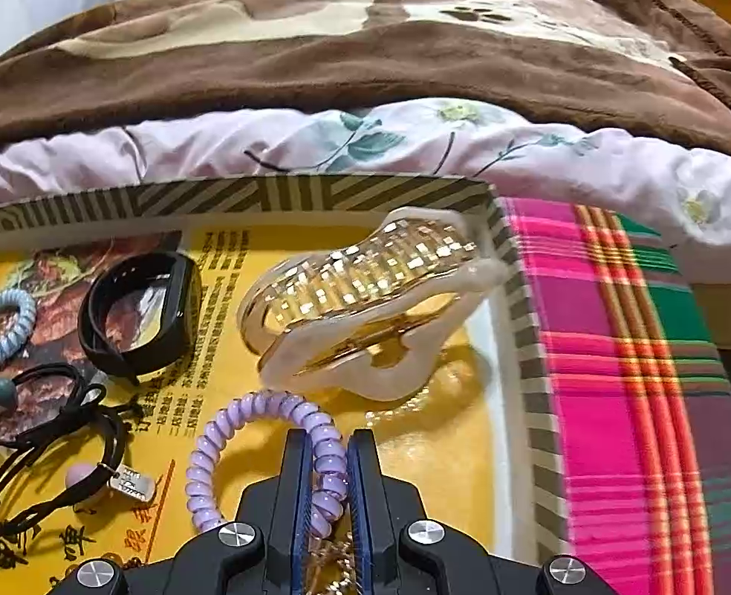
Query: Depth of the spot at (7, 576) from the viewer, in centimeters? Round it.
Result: 11
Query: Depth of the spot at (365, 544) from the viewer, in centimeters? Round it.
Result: 8
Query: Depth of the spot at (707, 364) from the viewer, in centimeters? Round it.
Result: 17
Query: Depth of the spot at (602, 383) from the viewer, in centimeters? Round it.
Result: 17
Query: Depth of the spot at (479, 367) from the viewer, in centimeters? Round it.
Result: 17
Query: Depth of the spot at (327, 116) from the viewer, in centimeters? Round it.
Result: 42
